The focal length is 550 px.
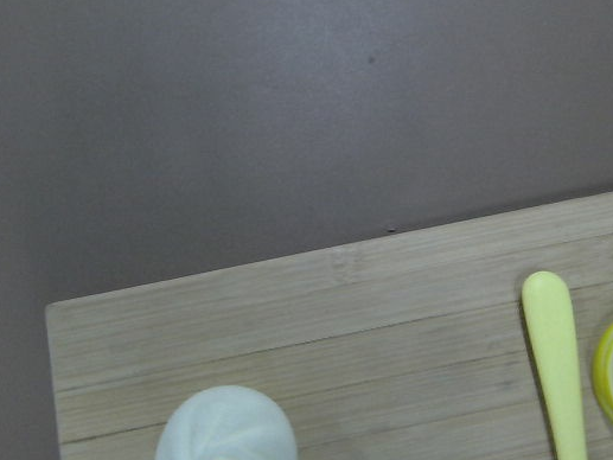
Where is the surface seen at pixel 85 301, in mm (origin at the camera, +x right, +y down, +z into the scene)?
(-105, 34, 262)

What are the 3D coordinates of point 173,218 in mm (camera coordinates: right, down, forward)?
(-69, -6, 286)

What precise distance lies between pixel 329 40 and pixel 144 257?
154mm

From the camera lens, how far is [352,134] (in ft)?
0.960

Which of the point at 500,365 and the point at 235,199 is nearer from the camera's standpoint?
the point at 500,365

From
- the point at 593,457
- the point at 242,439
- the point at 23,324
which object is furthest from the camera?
the point at 23,324

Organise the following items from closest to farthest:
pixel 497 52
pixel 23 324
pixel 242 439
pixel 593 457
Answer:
1. pixel 242 439
2. pixel 593 457
3. pixel 23 324
4. pixel 497 52

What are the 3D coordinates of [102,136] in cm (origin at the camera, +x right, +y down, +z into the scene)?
(-10.9, -5.0, 29.5)

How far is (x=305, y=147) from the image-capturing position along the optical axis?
292 millimetres

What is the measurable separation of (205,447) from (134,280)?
0.100m

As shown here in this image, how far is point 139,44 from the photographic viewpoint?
30.4cm

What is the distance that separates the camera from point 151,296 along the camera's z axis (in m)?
0.262

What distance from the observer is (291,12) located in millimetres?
306

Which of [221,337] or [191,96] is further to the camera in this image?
[191,96]

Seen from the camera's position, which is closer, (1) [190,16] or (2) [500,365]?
(2) [500,365]

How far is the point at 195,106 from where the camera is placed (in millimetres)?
297

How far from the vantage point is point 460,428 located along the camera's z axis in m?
0.247

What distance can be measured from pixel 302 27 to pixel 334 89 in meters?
0.041

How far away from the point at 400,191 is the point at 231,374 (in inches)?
4.90

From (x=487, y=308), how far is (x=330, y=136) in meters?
0.119

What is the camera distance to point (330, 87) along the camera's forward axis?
298 millimetres

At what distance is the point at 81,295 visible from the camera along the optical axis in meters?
0.279
